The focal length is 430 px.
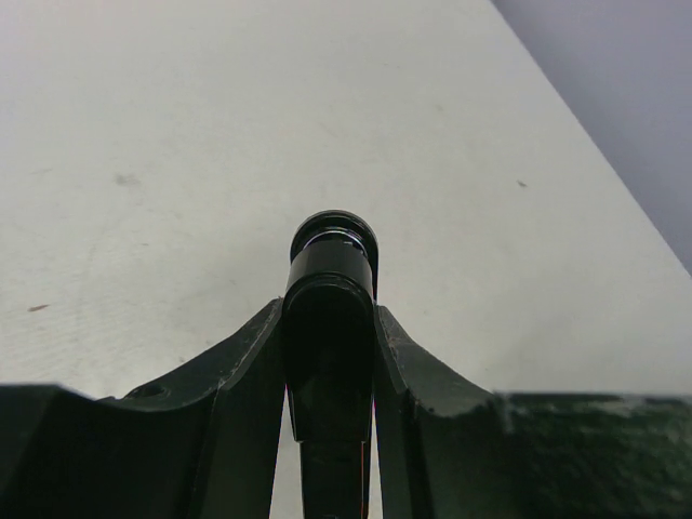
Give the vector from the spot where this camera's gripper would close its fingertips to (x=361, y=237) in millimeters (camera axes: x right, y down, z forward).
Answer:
(12, -28, 21)

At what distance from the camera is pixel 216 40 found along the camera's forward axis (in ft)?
1.573

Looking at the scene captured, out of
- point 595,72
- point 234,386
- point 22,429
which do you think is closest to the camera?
point 22,429

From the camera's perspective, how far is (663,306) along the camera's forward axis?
52.7 cm

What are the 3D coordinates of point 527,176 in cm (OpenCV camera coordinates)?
(23.6, -11.3, 54.4)

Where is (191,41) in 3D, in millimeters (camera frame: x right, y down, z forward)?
(-169, -247, 468)

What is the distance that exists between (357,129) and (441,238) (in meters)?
0.159

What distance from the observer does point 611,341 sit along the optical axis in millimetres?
478

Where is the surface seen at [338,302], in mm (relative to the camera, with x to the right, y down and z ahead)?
(-1, 11, 128)

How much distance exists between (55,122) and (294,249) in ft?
1.129

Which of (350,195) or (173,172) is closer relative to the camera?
(173,172)

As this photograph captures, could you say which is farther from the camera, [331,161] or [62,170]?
[331,161]

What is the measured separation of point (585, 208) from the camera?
556mm

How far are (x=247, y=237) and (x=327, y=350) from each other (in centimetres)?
31.1

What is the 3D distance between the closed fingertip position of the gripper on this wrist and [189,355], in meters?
0.229

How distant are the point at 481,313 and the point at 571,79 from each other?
45.2 cm

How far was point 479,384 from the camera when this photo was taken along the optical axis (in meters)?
0.405

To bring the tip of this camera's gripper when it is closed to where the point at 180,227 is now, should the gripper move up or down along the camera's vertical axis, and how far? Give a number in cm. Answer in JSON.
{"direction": "up", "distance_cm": 5.0}

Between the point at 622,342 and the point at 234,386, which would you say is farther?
the point at 622,342

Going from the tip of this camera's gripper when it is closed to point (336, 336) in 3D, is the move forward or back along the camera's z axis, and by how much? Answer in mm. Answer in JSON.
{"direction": "back", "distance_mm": 41}

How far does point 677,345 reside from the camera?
1.662 ft

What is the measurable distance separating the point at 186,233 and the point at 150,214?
0.035 meters

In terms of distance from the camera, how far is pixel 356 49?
1.789 ft

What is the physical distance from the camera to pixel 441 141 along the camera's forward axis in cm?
52.4

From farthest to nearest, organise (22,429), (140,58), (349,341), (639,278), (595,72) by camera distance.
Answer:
(595,72) → (639,278) → (140,58) → (349,341) → (22,429)

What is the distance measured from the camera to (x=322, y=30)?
54.1cm

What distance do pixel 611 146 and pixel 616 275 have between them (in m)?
0.231
